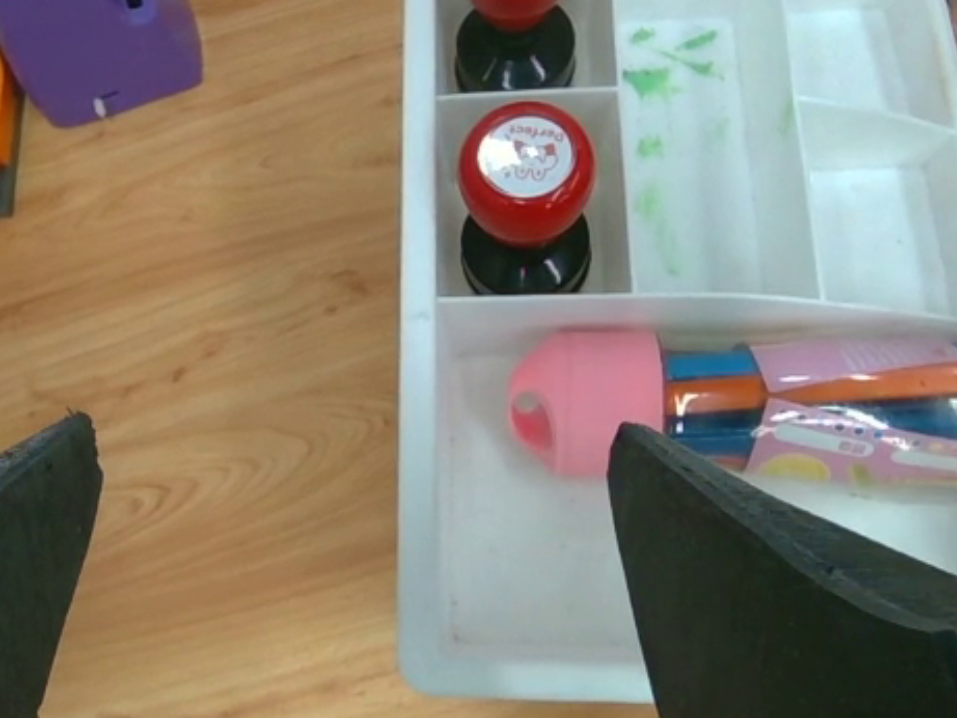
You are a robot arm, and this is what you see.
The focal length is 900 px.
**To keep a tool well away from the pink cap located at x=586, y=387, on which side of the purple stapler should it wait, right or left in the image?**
Left

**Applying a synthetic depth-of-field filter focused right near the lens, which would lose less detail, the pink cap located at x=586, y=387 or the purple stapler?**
The pink cap

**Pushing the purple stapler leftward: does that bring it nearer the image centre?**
No

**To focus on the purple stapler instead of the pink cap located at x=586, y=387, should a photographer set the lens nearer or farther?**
Farther

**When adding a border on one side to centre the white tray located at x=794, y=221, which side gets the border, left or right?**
Right

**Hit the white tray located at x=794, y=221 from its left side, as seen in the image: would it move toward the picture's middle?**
No

